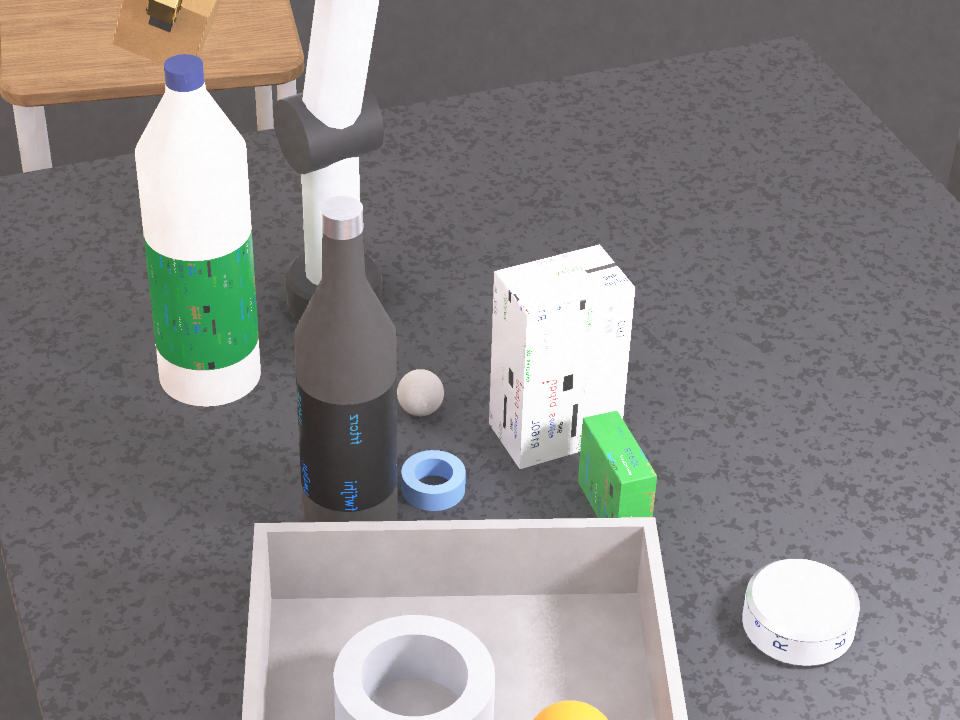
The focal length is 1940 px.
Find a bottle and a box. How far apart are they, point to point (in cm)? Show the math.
Bottle: at (346, 383), depth ≈ 141.9 cm
Box: at (557, 351), depth ≈ 153.7 cm
Difference in the image plane ≈ 16.1 cm
Depth difference = 153.7 − 141.9 = 11.8 cm
Straight-line distance = √(difference in the image plane² + depth difference²) = √(16.1² + 11.8²) = 20.0 cm
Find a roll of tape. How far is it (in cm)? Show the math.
Position in the image: (433, 493)
Edge pixels: (402, 480), (464, 480)
Span in pixels = 464 − 402 = 62 px
Actual span ≈ 5.0 cm
Depth = focal length × actual span ÷ span in pixels = 1940 × 5.0 ÷ 62 = 156.5 cm
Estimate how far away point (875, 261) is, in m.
1.838
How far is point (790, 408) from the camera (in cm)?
167.0
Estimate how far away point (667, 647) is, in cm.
135.5
